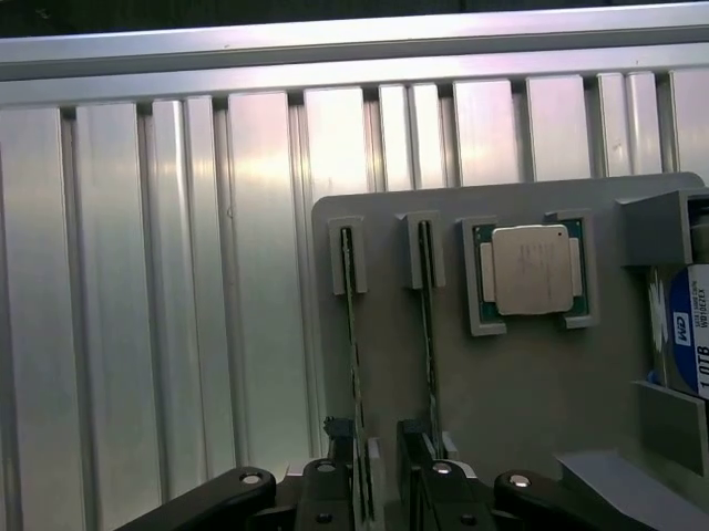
In this image, the depth of point x=551, y=489 is roughly 95 millimeters.
Point x=257, y=155 is at a depth of 229 millimeters.
Point x=475, y=17 lies at roughly 234 millimeters from the camera.
The distance from the camera to point x=628, y=228 is 222 millimeters.
Point x=327, y=134 is at a depth of 230 millimeters.
The photo places point x=584, y=134 at a depth of 233 millimeters.
Point x=700, y=151 lies at roughly 235 millimeters from the camera.
